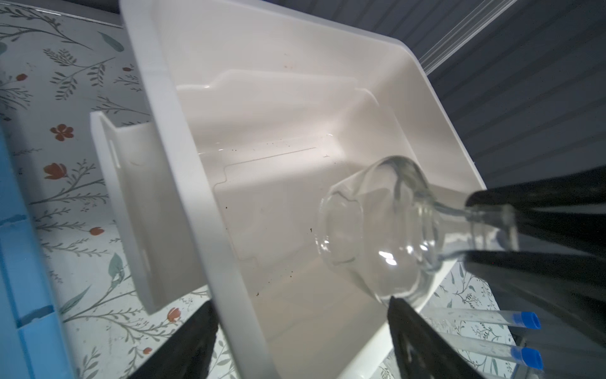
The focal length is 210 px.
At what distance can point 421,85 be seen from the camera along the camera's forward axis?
286mm

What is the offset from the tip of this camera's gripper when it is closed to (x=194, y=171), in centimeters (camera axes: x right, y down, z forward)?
(-4.9, -5.9, 0.3)

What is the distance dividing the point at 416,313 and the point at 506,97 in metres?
0.662

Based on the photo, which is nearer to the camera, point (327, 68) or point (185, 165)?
point (185, 165)

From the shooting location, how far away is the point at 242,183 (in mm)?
291

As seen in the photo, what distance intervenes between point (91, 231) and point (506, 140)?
0.777 m

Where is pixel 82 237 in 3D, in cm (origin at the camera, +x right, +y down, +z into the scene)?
(-20.3, 4.1, 19.6)

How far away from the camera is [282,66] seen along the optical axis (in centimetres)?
20.6

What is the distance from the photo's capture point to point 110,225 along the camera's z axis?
208 millimetres

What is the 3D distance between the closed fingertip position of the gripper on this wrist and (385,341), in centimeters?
8.2

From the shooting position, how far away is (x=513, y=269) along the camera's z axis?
0.082m

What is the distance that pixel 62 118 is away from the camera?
0.216m

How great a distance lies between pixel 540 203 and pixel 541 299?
0.119ft

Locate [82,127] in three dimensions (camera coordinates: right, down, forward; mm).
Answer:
(-231, -60, 222)

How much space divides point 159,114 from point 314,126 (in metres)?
0.284

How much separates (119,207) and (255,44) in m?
0.148

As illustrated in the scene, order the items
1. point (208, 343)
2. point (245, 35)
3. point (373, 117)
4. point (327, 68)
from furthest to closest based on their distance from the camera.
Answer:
point (373, 117) → point (327, 68) → point (245, 35) → point (208, 343)

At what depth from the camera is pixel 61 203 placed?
19.6cm

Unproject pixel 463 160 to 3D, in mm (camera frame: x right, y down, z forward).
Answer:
(201, -34, 267)

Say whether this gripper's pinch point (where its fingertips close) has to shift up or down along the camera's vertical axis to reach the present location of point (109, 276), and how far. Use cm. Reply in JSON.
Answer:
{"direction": "down", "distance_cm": 2.4}

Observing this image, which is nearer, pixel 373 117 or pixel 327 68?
pixel 327 68

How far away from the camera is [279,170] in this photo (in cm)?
32.7

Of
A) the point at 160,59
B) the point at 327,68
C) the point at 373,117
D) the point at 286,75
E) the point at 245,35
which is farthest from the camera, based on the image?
the point at 373,117

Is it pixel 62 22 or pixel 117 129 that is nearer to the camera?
pixel 117 129

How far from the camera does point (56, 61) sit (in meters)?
0.229

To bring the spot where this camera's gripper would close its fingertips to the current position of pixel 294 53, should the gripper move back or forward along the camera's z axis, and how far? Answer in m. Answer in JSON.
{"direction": "forward", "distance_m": 0.105}
